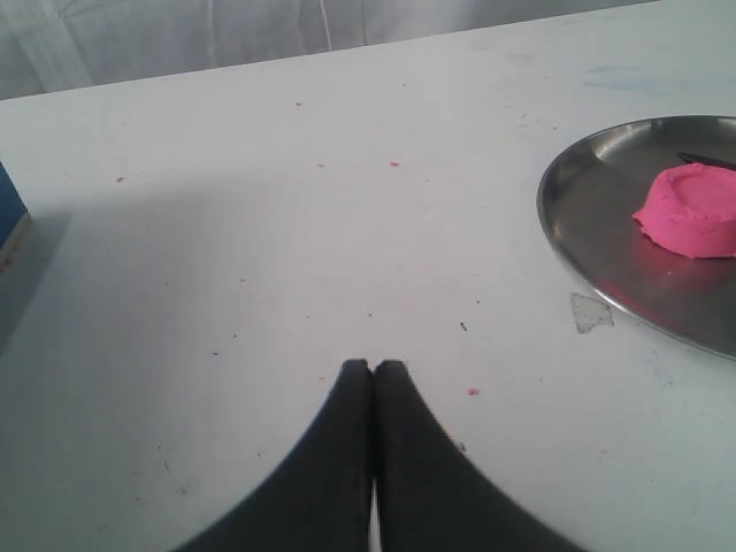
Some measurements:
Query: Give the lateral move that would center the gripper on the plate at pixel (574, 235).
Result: 13.6 cm right
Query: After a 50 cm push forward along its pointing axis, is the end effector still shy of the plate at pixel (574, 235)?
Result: no
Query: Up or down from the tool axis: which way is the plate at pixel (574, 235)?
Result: down
